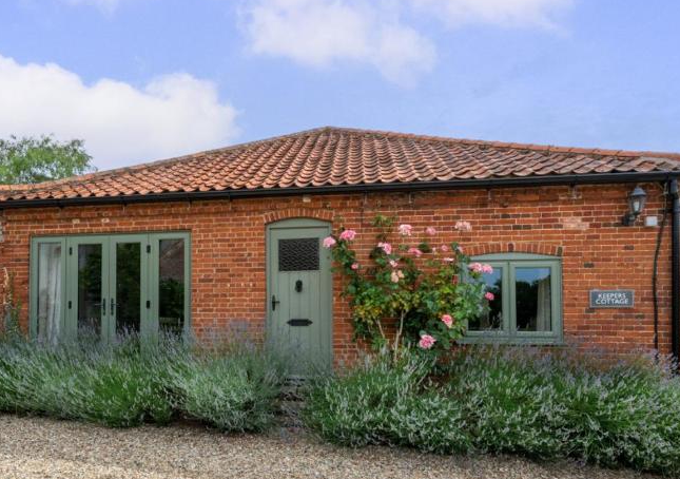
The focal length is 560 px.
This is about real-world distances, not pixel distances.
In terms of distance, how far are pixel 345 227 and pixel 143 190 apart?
318 cm

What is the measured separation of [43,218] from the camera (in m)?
8.72

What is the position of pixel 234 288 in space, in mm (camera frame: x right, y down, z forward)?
(-1588, 736, 8289)

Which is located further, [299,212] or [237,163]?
[237,163]

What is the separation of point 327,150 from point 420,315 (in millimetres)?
4574

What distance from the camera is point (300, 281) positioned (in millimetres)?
8284

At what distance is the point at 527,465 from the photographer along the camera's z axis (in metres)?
5.14

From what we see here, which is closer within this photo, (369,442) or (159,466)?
(159,466)

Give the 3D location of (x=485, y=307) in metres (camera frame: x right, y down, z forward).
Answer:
(1.89, 0.90, 7.63)

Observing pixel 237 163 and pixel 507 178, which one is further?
pixel 237 163

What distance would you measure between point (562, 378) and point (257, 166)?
229 inches

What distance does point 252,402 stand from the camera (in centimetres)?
588

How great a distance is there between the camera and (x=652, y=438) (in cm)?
511

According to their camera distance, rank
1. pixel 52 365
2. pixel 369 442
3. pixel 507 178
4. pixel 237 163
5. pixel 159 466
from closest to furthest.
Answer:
1. pixel 159 466
2. pixel 369 442
3. pixel 52 365
4. pixel 507 178
5. pixel 237 163

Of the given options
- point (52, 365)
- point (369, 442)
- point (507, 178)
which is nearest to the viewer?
point (369, 442)

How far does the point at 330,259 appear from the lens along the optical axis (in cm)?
821

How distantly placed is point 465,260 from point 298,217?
2.41 meters

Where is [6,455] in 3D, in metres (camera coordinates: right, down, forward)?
(-2.87, 1.85, 4.50)

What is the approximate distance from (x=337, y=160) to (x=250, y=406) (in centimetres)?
502

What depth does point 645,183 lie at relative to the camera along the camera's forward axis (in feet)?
25.9

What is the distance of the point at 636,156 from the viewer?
27.8ft

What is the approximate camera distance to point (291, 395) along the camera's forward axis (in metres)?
6.90

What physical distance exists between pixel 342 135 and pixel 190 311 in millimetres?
5759
